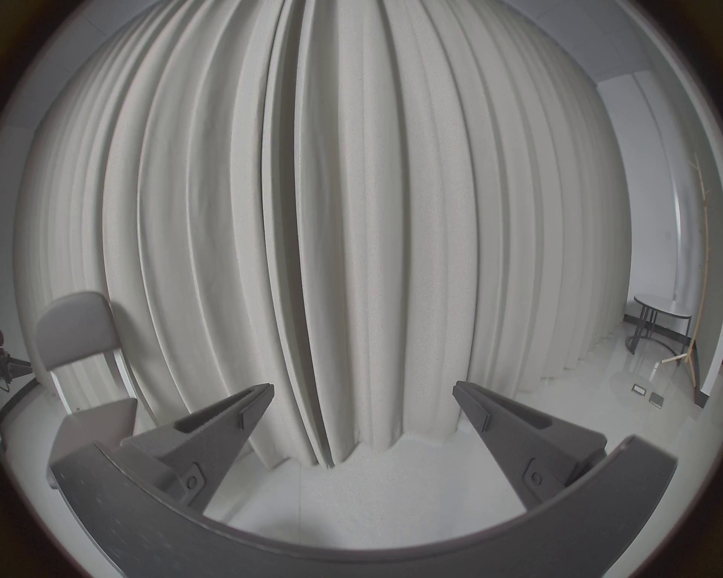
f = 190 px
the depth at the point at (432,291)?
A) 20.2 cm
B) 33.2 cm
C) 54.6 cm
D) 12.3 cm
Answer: C) 54.6 cm
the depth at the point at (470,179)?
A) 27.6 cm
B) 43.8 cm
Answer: B) 43.8 cm
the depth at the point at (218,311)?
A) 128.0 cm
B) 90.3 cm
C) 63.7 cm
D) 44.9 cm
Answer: D) 44.9 cm
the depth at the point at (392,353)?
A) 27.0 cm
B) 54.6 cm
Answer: B) 54.6 cm
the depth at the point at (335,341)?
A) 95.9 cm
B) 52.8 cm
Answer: B) 52.8 cm
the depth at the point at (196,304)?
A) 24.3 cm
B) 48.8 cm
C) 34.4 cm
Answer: B) 48.8 cm
